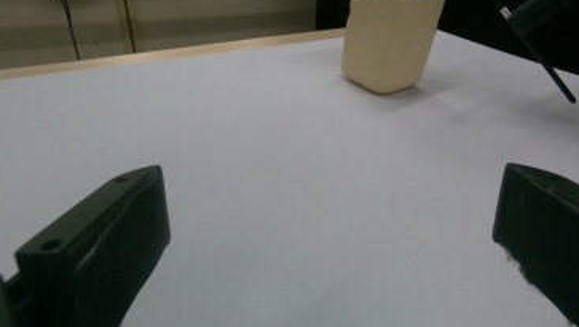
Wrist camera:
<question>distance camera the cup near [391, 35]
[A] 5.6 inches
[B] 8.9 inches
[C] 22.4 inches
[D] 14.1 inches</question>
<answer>D</answer>
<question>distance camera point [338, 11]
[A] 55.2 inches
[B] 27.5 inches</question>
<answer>A</answer>
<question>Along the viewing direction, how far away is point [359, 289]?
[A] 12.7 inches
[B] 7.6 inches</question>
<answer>B</answer>
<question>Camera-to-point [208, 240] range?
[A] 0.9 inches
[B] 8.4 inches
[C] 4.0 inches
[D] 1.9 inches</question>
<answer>B</answer>
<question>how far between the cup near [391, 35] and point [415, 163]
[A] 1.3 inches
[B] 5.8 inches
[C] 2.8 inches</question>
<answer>B</answer>
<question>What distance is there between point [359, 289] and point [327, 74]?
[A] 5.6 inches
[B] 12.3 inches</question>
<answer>B</answer>
